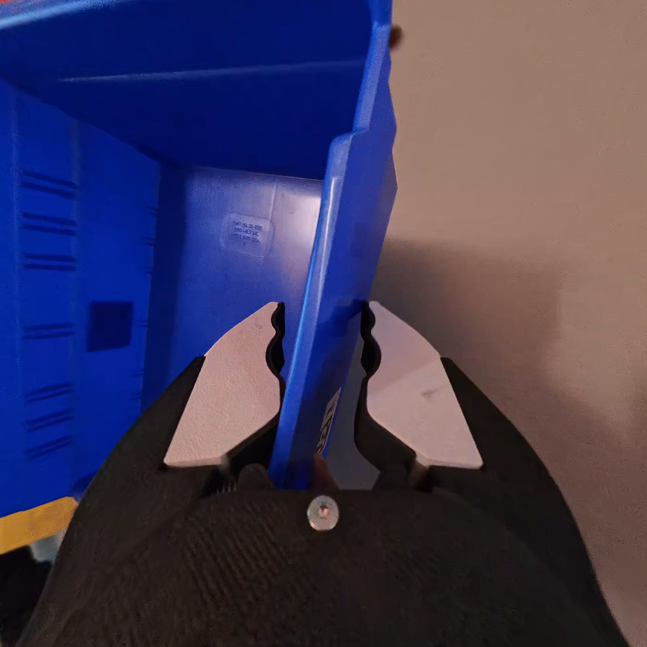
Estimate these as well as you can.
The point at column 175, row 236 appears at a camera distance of 22 centimetres.
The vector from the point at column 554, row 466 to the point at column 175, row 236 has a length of 32 centimetres.
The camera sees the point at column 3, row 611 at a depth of 47 centimetres.
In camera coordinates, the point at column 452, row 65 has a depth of 21 centimetres.
